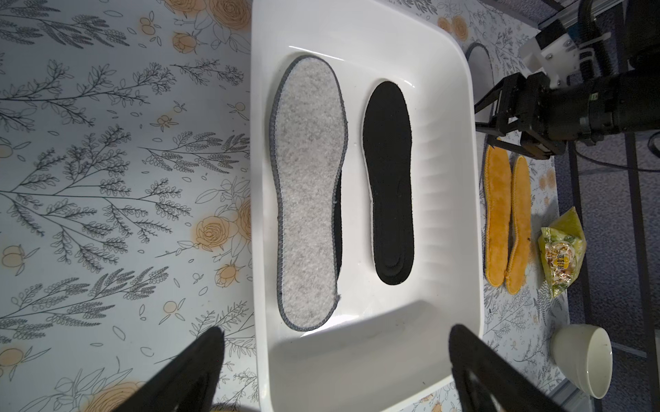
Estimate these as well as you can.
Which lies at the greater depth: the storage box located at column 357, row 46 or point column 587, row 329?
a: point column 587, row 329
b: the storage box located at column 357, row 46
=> a: point column 587, row 329
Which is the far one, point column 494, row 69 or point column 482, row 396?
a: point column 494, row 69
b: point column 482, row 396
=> a: point column 494, row 69
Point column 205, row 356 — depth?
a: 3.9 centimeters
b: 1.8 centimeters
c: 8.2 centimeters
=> c: 8.2 centimeters
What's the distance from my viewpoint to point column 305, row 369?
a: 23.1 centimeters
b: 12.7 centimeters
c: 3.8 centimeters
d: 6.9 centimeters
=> a: 23.1 centimeters
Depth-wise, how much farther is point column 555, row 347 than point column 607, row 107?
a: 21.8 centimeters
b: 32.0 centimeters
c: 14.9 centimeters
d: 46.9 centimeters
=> a: 21.8 centimeters
